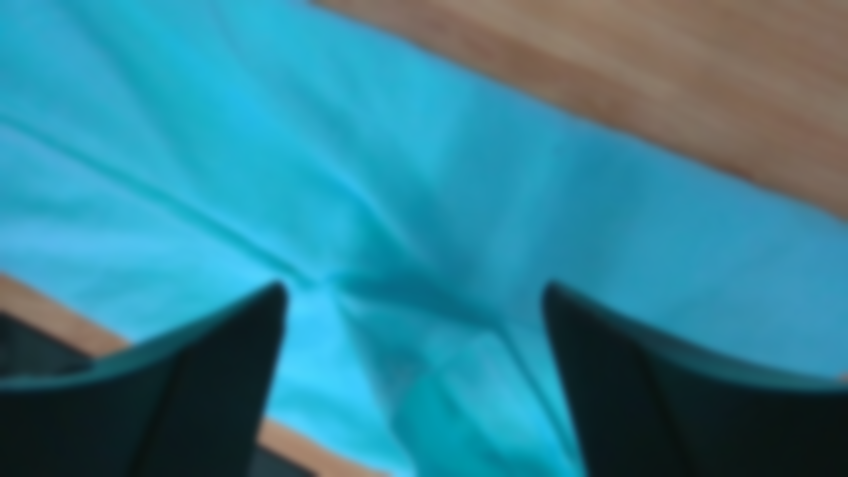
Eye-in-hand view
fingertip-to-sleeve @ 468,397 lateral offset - 3 cm to the right
